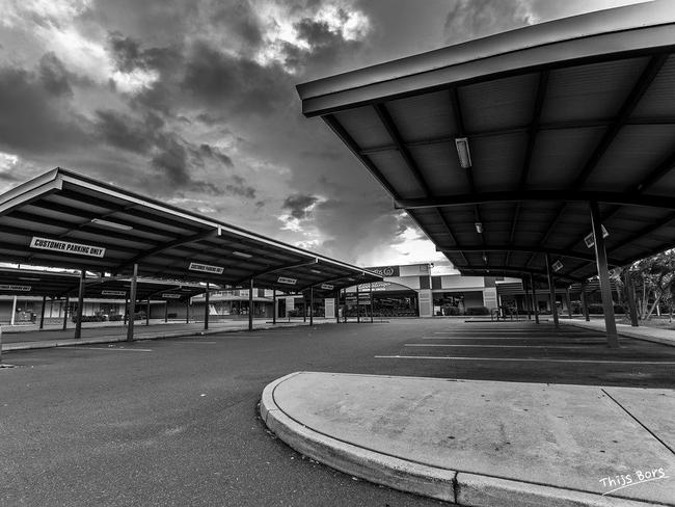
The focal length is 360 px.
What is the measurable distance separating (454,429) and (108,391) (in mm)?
6083

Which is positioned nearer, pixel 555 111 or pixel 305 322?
pixel 555 111

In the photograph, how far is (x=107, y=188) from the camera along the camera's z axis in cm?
1105

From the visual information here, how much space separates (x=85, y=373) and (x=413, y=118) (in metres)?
9.47

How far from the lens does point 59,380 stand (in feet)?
24.9

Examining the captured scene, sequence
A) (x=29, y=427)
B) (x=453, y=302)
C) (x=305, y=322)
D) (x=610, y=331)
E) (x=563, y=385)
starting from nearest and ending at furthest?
(x=29, y=427) < (x=563, y=385) < (x=610, y=331) < (x=305, y=322) < (x=453, y=302)

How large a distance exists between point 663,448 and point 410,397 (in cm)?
260

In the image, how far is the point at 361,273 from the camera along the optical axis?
33.1m

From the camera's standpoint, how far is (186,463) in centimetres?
332

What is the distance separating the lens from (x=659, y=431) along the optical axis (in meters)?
3.47

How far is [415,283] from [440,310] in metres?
5.35

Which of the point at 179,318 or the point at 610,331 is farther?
the point at 179,318

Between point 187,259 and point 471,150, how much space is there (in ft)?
59.0

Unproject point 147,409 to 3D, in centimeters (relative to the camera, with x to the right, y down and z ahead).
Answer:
(-275, 227, 520)

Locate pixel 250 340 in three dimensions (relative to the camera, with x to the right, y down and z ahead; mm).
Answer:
(-4220, 4220, 17422)

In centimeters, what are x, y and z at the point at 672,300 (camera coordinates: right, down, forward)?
(2312, 326, 2472)

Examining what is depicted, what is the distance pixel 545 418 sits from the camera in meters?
3.91

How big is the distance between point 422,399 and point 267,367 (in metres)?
5.09

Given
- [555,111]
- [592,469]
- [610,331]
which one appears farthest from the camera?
[610,331]

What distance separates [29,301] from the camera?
5316cm

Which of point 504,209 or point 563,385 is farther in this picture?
point 504,209

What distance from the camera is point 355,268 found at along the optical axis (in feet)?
100

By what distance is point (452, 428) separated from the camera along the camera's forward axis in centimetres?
369
